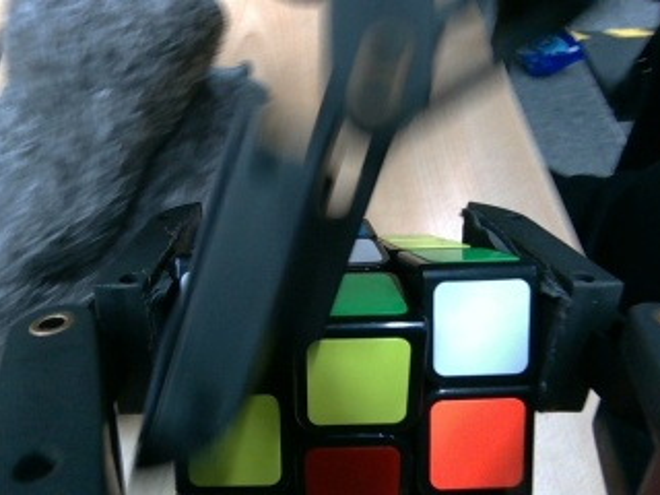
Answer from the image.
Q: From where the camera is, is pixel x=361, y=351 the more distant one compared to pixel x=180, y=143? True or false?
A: false
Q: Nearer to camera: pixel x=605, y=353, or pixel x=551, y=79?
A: pixel x=605, y=353
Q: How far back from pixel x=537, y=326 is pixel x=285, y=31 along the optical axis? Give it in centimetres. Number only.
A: 16.9
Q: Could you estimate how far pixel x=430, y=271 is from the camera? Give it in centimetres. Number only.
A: 6.1
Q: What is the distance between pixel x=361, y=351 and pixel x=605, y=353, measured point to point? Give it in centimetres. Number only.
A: 3.2
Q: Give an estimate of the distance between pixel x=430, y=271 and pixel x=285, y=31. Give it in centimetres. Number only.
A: 21.0
